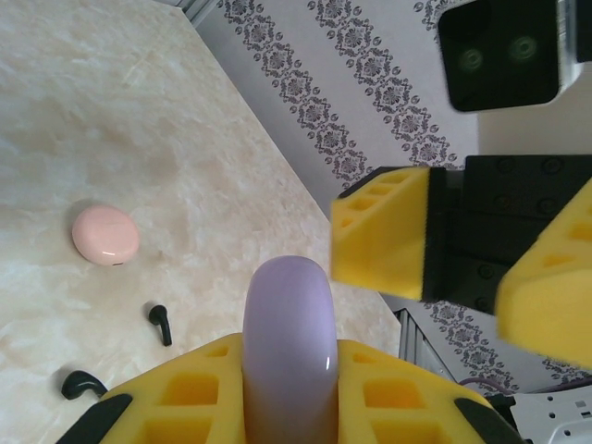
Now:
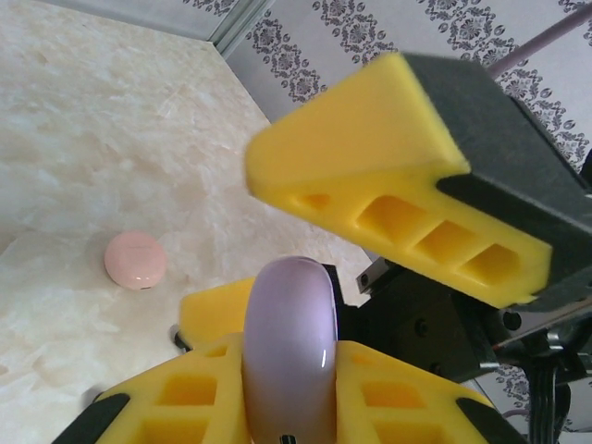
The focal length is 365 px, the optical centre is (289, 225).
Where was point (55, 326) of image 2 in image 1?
[20, 303]
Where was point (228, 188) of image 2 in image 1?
[200, 162]
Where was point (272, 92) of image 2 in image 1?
[244, 66]
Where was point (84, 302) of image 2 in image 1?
[52, 278]
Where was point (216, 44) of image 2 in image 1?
[186, 11]
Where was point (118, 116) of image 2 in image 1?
[82, 81]
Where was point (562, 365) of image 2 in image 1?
moved
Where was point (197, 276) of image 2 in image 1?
[170, 252]
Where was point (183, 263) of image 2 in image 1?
[156, 238]
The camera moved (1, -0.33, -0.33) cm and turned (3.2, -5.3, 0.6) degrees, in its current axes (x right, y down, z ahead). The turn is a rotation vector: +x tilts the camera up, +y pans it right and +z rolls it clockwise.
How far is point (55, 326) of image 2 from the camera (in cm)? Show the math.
Match in image 1: (20, 303)
Lens distortion: small
Corrected for the turn = (20, 303) rotated by (-3.2, 5.3, -0.6) degrees = (67, 322)
Shift in x = 67 − 55 = 12 px
Pixels from centre = 67 − 289 = -222 px
Depth = (focal length × move right − pixels from centre × move ahead) ÷ shift = (365 × 1 − (-222) × (-0.33)) ÷ 12 = (365 − 73.26) ÷ 12 = 291.74 ÷ 12 = 24.3 cm
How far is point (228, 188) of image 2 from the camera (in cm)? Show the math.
Match in image 1: (200, 162)
Lens distortion: small
Corrected for the turn = (200, 162) rotated by (-3.2, 5.3, -0.6) degrees = (235, 184)
Shift in x = 235 − 228 = 7 px, too small to triangulate
Depth ≈ 46.1 cm
